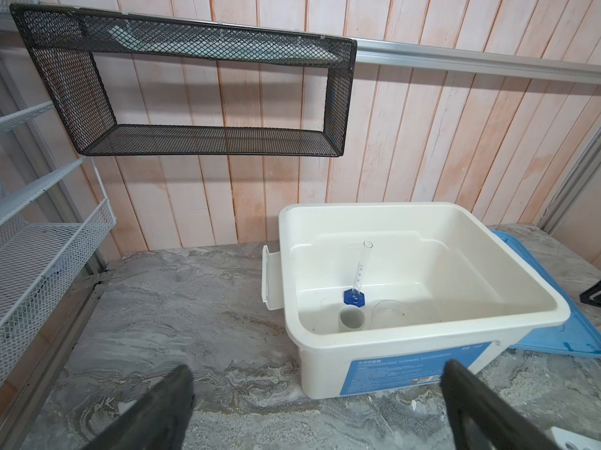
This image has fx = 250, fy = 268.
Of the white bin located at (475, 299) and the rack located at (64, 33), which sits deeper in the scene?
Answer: The white bin.
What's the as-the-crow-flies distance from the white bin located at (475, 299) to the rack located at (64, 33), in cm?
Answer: 59.4 centimetres.
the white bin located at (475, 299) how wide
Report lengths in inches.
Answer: 13.6 inches.
